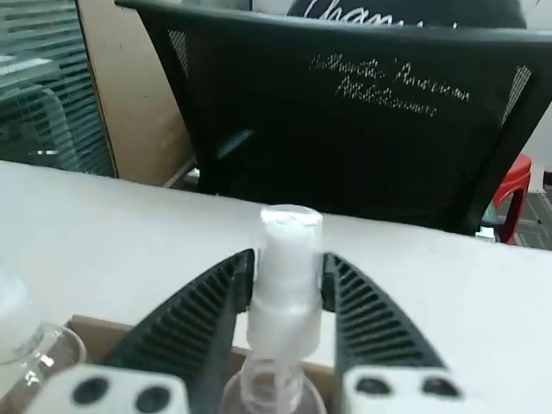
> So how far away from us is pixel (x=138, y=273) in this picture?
33.1 centimetres
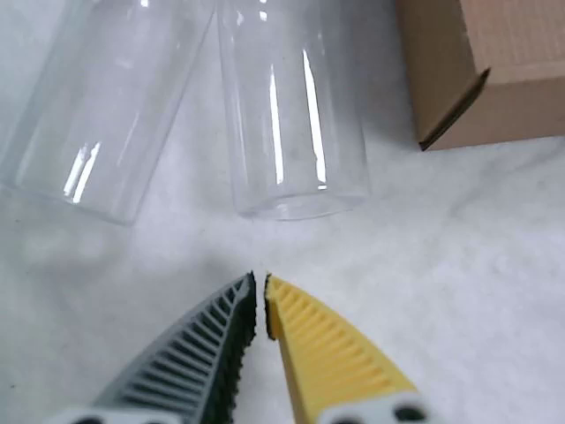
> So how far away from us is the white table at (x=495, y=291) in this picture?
14.2 centimetres
